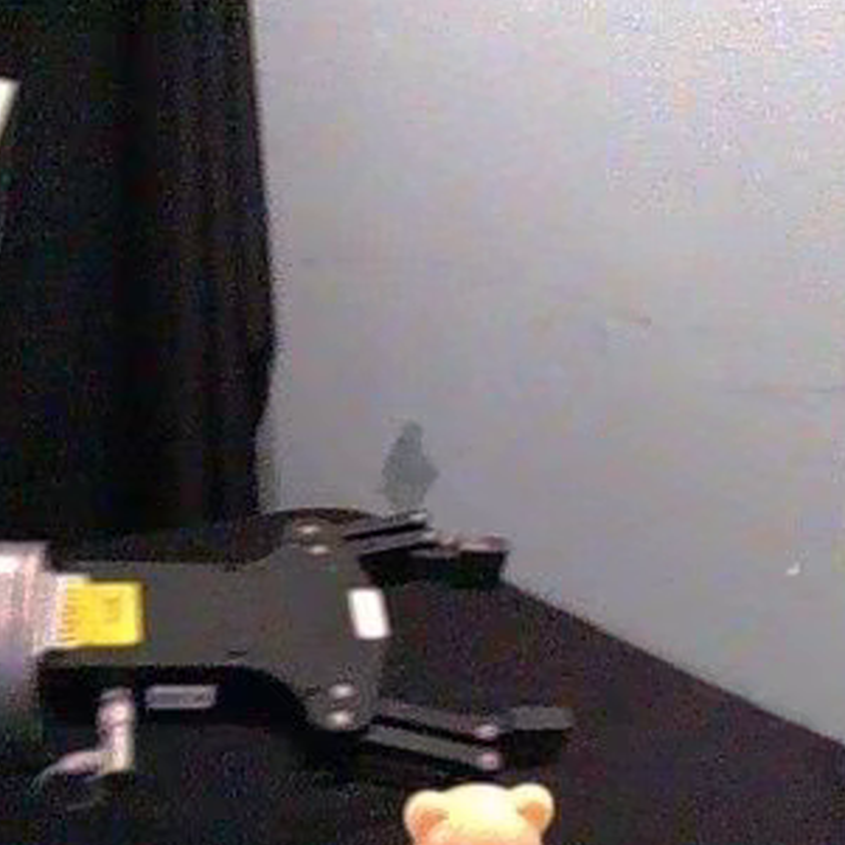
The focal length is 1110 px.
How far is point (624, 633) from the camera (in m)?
0.65
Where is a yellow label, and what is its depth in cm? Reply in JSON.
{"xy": [99, 613], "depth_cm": 31.3}
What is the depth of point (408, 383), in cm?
79.4
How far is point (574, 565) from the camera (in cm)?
67.8
